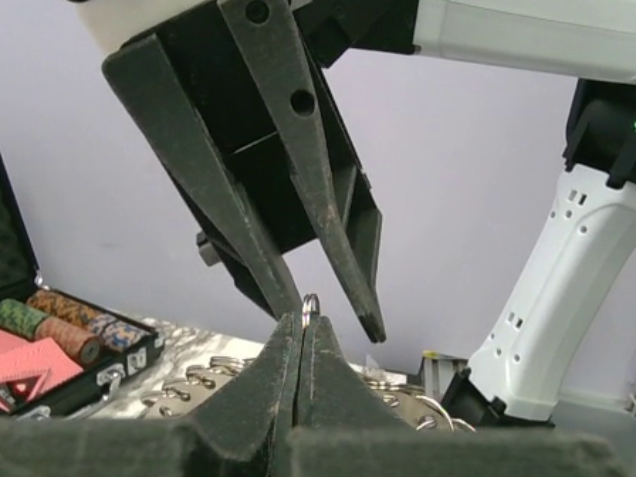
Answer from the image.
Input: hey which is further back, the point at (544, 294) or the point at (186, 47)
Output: the point at (544, 294)
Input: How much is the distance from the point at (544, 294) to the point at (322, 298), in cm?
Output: 40.1 cm
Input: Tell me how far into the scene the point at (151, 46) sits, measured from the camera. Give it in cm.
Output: 18.0 cm
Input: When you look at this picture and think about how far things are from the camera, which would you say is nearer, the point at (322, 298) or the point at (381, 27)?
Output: the point at (381, 27)
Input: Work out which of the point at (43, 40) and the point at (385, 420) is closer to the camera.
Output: the point at (385, 420)
